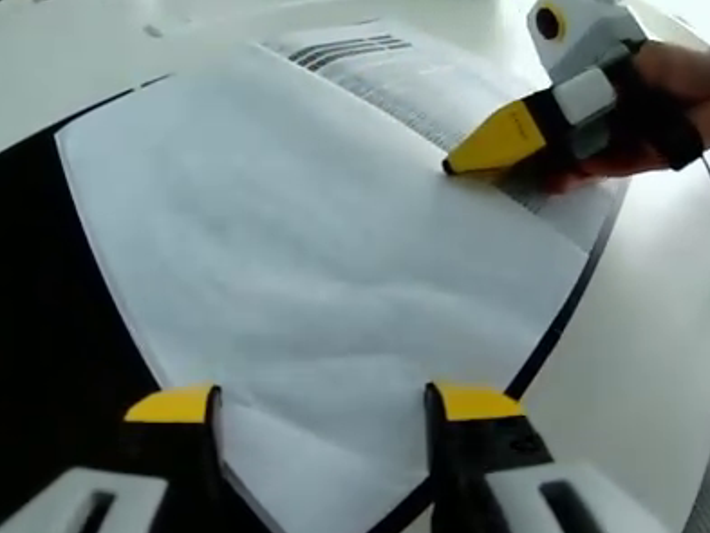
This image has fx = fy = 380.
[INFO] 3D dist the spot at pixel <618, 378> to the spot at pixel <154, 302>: 212 mm
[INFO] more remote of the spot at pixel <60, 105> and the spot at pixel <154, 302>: the spot at pixel <60, 105>
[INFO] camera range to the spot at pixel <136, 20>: 345 mm
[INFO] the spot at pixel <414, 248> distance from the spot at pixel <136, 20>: 454 mm
